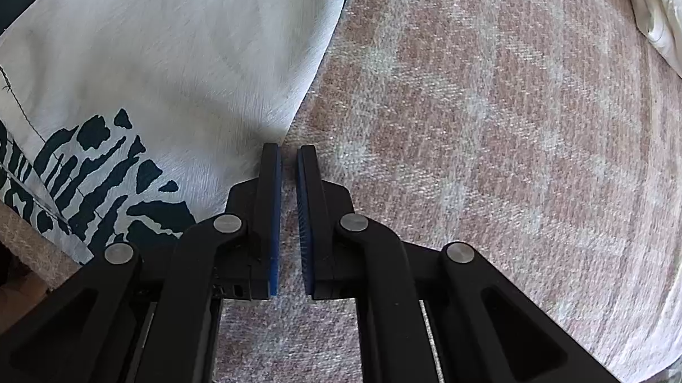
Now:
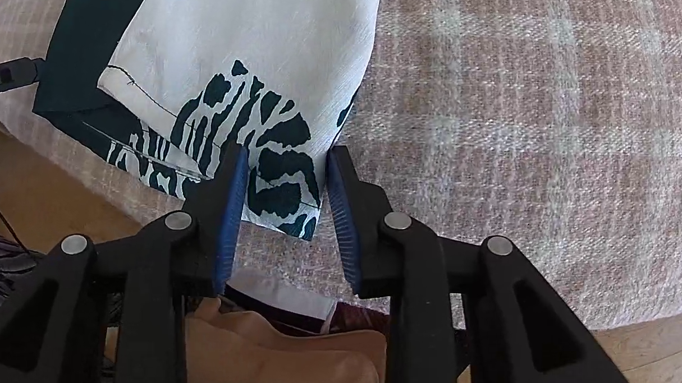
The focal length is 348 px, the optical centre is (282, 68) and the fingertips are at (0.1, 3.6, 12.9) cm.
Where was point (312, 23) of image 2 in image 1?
[216, 104]
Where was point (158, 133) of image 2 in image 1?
[22, 152]
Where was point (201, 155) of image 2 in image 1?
[60, 194]
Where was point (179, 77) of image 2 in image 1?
[58, 99]
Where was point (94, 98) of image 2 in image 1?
out of view
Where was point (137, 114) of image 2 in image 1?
[5, 123]
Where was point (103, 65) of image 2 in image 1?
out of view
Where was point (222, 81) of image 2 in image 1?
[101, 126]
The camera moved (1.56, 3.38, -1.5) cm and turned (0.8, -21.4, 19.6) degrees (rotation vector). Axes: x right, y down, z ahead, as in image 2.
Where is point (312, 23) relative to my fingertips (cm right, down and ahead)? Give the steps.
In image 1: (216, 104)
Lens distortion: small
With the camera's turn undone = (216, 104) rotated by (-0.8, 21.4, -19.6) degrees = (362, 107)
Disparity in y = 107 - 23 = 84 px
Pixels from centre = 107 - 68 = 39 px
Depth = (focal length * move down - pixels from centre * move ahead) / disparity = (348 * 3.38 - 39 * (-1.5)) / 84 = (1176.24 - (-58.5)) / 84 = 1234.74 / 84 = 14.7 cm
Right of the camera = (x - centre x) * depth / focal length = (312 - 282) * 14.7 / 348 = 1.3 cm
Down from the camera = (y - centre y) * depth / focal length = (23 - 68) * 14.7 / 348 = -1.9 cm
Offset = (right, down, depth) - fingertips = (1.3, -1.9, 14.7) - (0.1, 3.6, 12.9) = (1.2, -5.5, 1.8) cm
If I closed now, would that point be between the fingertips? no
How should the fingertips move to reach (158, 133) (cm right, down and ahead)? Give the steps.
In image 1: (22, 152)
Lens distortion: too large to triangulate
Depth by eye ≈ 15.8 cm
Right of the camera ≈ -6.0 cm
Down from the camera ≈ 3.1 cm
Offset = (right, down, depth) - fingertips = (-6.0, 3.1, 15.8) - (0.1, 3.6, 12.9) = (-6.1, -0.5, 2.9) cm
If I closed now, would that point be between the fingertips? no
